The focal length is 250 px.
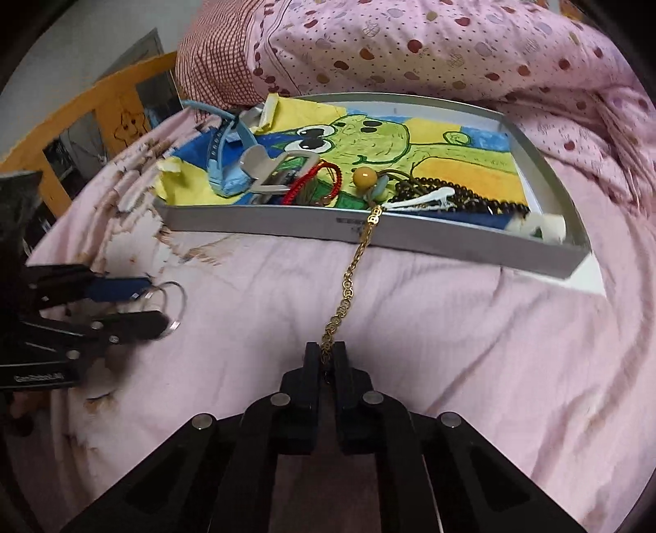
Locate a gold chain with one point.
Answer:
(349, 287)

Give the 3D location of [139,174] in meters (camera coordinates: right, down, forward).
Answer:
(-0.278, -0.168, 0.278)

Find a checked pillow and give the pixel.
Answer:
[221, 61]

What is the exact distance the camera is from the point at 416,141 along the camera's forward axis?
0.748ft

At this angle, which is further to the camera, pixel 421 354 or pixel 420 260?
pixel 420 260

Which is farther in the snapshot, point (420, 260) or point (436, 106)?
point (436, 106)

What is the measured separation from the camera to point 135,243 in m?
0.199

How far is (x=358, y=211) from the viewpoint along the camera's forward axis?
131mm

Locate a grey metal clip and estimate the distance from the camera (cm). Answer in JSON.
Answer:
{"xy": [267, 168], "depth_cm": 17.2}

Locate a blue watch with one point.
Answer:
(223, 163)

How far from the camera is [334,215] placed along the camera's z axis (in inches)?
5.45

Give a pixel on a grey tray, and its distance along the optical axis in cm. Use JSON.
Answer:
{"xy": [451, 237], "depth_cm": 12.6}

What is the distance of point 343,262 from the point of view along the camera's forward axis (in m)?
0.150

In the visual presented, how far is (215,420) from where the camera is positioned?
0.215ft

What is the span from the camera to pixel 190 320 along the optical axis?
141mm

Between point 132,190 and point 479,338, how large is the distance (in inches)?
16.08

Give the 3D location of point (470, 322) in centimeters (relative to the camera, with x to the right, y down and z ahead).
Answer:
(7.8, 1.9, 11.7)

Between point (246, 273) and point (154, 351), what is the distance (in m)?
0.081

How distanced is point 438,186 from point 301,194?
106mm

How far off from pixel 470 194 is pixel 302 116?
25.1 cm

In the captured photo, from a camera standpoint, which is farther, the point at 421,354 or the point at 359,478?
the point at 421,354

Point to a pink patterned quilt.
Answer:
(451, 45)

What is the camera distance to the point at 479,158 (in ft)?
0.666
